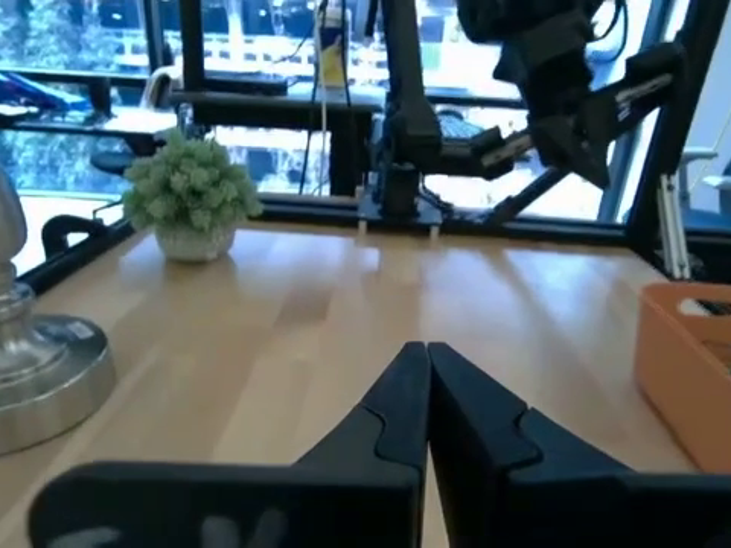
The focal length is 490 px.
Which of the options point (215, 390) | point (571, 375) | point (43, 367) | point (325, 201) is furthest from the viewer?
point (325, 201)

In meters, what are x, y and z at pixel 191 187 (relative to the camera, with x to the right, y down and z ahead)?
(-0.183, -0.090, 0.518)

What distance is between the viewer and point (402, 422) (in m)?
0.069

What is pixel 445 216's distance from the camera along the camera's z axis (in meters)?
0.754

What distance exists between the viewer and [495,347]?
450 mm

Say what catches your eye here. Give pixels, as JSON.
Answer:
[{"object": "bin", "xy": [728, 366]}]

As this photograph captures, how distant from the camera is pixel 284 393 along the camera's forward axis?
370mm

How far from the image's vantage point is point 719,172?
2.197 m

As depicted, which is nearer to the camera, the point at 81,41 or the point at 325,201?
the point at 325,201

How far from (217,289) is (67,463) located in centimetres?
25.2

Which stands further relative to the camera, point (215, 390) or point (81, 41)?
point (81, 41)

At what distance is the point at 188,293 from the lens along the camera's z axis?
0.515 metres

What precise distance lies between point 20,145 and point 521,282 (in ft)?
10.007

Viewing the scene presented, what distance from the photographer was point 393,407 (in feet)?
0.240

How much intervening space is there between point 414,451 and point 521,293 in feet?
1.751

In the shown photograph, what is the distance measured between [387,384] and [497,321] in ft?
1.432

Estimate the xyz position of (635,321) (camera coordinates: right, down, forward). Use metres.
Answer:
(0.284, 0.050, 0.514)

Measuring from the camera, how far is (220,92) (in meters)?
1.200
